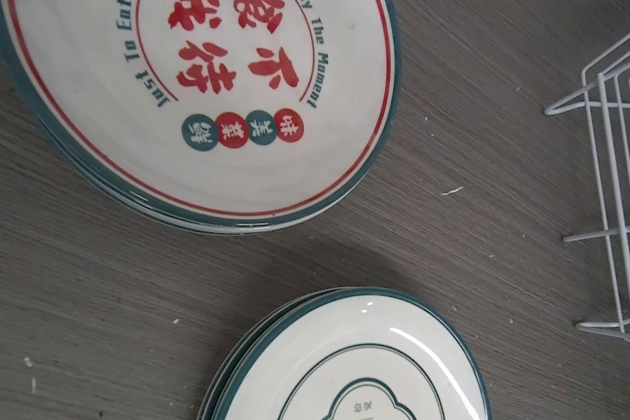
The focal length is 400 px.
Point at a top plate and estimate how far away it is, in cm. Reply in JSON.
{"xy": [202, 54], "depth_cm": 20.5}
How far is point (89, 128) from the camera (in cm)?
17.0
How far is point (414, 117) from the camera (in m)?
0.30
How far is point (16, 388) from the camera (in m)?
0.19
